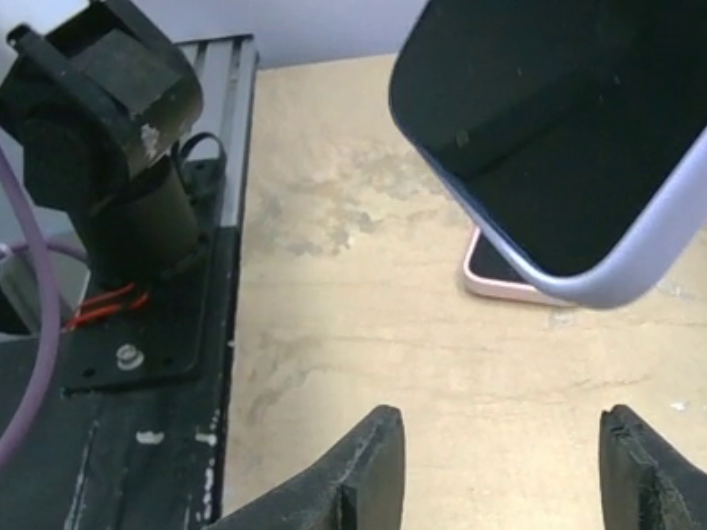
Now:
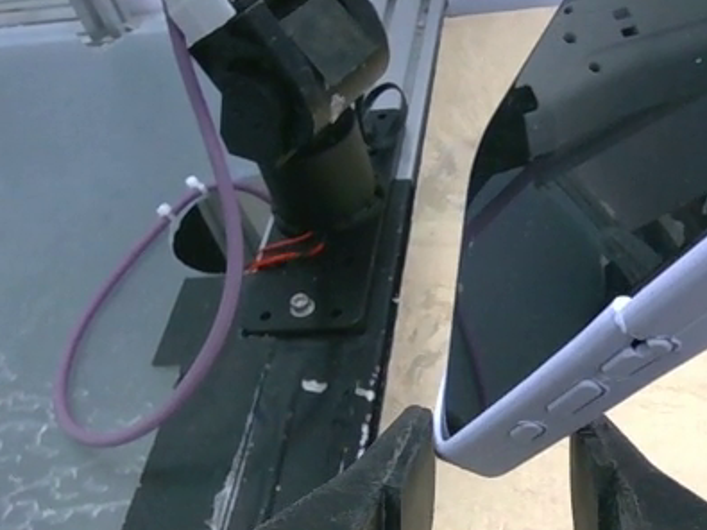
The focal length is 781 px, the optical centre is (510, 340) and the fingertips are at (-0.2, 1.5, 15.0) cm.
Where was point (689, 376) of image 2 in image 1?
[528, 384]
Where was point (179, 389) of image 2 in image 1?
out of view
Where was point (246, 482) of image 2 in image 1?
out of view
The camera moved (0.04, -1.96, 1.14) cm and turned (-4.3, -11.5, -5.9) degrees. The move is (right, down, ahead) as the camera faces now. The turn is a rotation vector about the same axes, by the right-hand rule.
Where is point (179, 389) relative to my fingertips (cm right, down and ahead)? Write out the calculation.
In image 1: out of view, so can't triangulate
Depth by eye ≈ 34.9 cm
Right of the camera = (x - centre x) * depth / focal length = (179 - 510) * 34.9 / 781 = -14.8 cm
Down from the camera = (y - centre y) * depth / focal length = (389 - 340) * 34.9 / 781 = 2.2 cm
Offset = (right, down, depth) - fingertips = (-14.8, 2.2, 34.9) - (-0.2, 1.5, 15.0) = (-14.6, 0.7, 19.9) cm
Between the fingers? no
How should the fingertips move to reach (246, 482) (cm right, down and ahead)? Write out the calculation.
In image 1: out of view, so can't triangulate
Depth by eye ≈ 36.8 cm
Right of the camera = (x - centre x) * depth / focal length = (246 - 510) * 36.8 / 781 = -12.4 cm
Down from the camera = (y - centre y) * depth / focal length = (482 - 340) * 36.8 / 781 = 6.7 cm
Offset = (right, down, depth) - fingertips = (-12.4, 6.7, 36.8) - (-0.2, 1.5, 15.0) = (-12.2, 5.2, 21.8) cm
Between the fingers? no
